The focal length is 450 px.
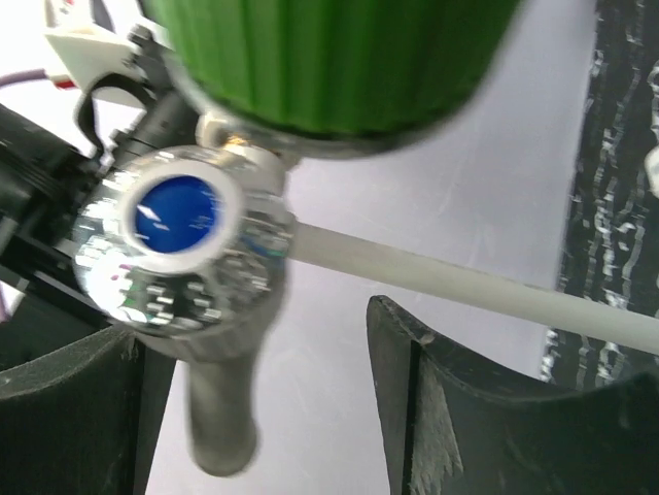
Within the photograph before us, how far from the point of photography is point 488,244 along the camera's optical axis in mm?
642

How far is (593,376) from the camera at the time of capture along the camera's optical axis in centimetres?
48.0

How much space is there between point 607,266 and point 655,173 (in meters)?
0.12

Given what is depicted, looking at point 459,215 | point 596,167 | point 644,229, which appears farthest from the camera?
point 459,215

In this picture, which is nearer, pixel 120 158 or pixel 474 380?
pixel 474 380

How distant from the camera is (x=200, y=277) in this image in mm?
71

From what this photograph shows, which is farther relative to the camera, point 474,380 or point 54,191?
point 54,191

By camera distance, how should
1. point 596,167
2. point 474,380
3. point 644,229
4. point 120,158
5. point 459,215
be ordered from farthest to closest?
1. point 459,215
2. point 596,167
3. point 644,229
4. point 120,158
5. point 474,380

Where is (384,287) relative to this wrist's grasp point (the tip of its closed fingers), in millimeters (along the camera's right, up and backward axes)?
(92, -34, -459)

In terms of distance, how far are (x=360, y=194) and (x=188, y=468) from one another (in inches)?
16.39

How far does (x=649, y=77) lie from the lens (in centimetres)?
51.2

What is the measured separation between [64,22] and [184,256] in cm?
23.3

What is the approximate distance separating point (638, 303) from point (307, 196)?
0.38 m

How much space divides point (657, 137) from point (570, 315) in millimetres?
285

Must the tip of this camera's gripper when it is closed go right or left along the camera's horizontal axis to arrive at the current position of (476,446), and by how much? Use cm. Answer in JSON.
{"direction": "right", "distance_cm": 3.9}

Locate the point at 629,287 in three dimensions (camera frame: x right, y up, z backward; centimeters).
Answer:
(29.9, -4.0, -46.5)

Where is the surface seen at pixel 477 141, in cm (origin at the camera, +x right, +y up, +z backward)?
(20.9, 15.1, -65.4)

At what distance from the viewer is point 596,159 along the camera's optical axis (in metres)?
0.56

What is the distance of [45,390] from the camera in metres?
0.07

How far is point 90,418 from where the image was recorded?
3.10 inches

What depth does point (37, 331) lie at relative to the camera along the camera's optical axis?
189mm

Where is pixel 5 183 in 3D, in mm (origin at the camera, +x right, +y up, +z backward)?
(-147, 29, -191)

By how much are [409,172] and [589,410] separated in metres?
0.60

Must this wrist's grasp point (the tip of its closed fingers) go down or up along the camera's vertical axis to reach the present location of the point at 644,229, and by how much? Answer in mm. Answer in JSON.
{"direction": "up", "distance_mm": 37}

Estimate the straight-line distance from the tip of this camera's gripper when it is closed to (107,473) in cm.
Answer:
7.2

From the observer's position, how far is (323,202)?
0.60 m

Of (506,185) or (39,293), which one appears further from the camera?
(506,185)
